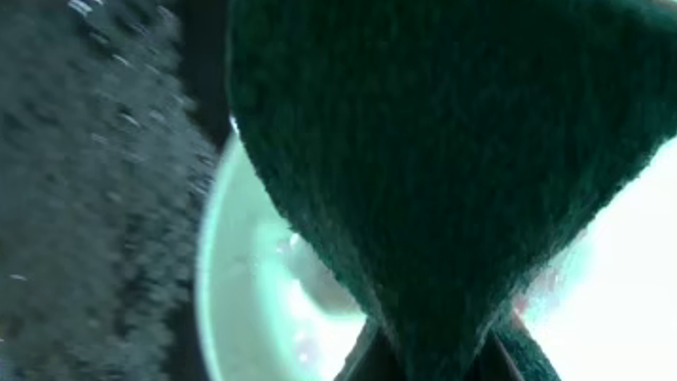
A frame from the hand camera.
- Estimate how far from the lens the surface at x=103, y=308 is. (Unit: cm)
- ~16 centimeters
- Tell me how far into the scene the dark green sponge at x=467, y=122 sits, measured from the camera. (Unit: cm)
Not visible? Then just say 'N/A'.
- ~7 centimeters
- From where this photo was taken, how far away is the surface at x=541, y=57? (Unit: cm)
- ~7 centimeters
